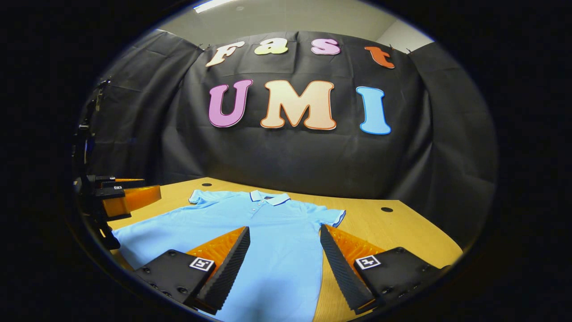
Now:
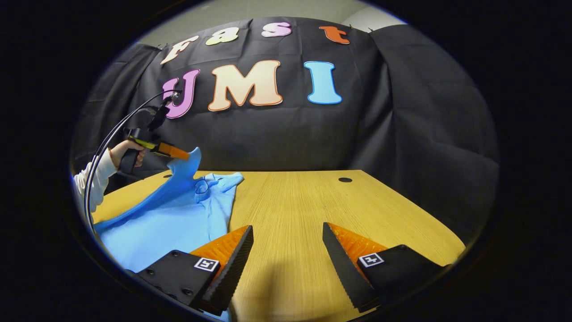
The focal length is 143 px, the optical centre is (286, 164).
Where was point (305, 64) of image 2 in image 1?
[358, 89]
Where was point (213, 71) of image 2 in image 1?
[266, 85]
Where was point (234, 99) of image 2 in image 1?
[288, 118]
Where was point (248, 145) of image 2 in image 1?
[297, 167]
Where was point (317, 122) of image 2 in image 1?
[366, 151]
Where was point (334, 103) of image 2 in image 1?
[383, 133]
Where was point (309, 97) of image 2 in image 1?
[361, 126]
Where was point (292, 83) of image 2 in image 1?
[346, 109]
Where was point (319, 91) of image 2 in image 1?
[371, 120]
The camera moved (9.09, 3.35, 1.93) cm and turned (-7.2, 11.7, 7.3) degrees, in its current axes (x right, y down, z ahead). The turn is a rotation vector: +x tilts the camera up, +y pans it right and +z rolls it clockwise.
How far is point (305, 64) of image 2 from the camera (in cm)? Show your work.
In image 1: (358, 89)
Lens distortion: too large to triangulate
Estimated depth ≈ 54.6 cm
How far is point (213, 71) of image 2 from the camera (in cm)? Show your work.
In image 1: (266, 85)
Lens distortion: too large to triangulate
Estimated depth ≈ 52.8 cm
